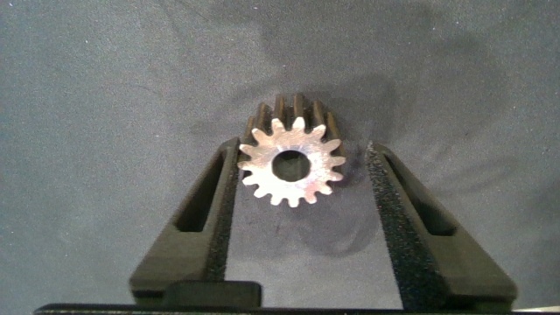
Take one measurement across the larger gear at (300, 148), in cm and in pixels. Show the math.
Actual span: about 4.1 cm
Endpoints: (238, 165), (339, 139)
Apparent span = sqrt((339 - 238)^2 + (165 - 139)^2) = 104 px
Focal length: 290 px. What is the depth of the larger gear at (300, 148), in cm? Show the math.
Distance = focal length * actual span / apparent span = 290 * 4.1 / 104 = 11.4 cm
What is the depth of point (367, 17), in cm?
10.5
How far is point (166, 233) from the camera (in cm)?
7.6
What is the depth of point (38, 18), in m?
0.107
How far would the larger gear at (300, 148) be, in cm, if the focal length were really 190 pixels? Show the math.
Distance = focal length * actual span / apparent span = 190 * 4.1 / 104 = 7.5 cm
